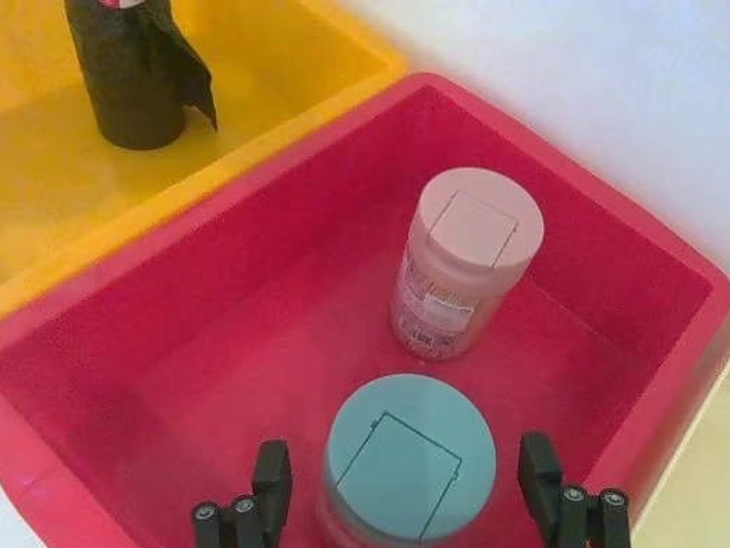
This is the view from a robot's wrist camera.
**Can I get the width of the teal-lidded jar?**
0.050 m

**Quick one: depth of the teal-lidded jar?**
0.155 m

**Along the viewing direction, how far away is the pink-lidded bottle?**
0.199 m

